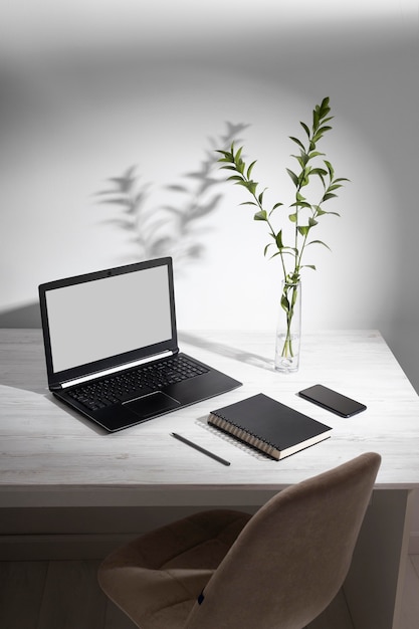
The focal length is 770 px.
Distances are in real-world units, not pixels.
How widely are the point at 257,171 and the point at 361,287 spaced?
1.46 ft

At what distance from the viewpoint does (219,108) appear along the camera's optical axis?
78.2 inches

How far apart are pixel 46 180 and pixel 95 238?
0.20 metres

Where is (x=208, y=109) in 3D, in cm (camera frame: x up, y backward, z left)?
(53, -199, 0)

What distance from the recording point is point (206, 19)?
1922 mm

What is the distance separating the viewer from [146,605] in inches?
58.7

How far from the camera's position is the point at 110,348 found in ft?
6.15

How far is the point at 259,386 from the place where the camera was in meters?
1.83

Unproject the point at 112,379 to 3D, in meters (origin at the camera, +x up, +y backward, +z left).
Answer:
(-0.15, -1.83, 0.23)

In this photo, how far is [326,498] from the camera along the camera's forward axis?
1206mm

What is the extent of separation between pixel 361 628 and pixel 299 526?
0.95m

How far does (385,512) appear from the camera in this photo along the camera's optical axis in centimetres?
176

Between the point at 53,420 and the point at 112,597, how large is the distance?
38cm

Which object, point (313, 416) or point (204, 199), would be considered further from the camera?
point (204, 199)

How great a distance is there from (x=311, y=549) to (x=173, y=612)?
1.18 ft

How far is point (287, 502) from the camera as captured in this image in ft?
3.84

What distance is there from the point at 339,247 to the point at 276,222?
19 centimetres

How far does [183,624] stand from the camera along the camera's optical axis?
1439 millimetres

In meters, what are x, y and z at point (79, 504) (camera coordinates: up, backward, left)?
(-0.53, -2.15, 0.36)

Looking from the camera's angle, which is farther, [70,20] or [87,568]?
[87,568]
